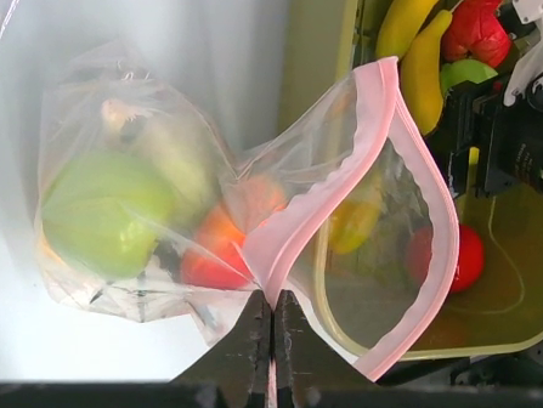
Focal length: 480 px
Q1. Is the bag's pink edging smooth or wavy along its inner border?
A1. The inner border of the pink edging looks wavy in places.

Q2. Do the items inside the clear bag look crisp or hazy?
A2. They look hazy because they're seen through the cloudy plastic.

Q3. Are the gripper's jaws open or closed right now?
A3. The jaws look closed, with the dark fingers together at the bag's pink edge.

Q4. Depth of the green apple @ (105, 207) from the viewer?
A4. 34.8 centimeters or so.

